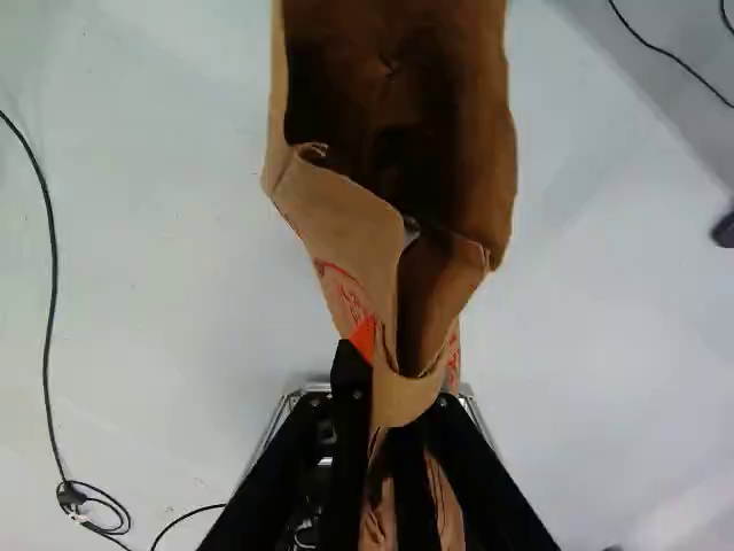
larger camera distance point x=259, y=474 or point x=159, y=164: point x=159, y=164
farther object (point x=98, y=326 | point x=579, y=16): point x=98, y=326
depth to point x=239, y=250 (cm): 75.1
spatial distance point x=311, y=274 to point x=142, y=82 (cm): 59.8
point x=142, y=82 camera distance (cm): 62.0
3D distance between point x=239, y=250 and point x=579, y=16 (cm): 97.1
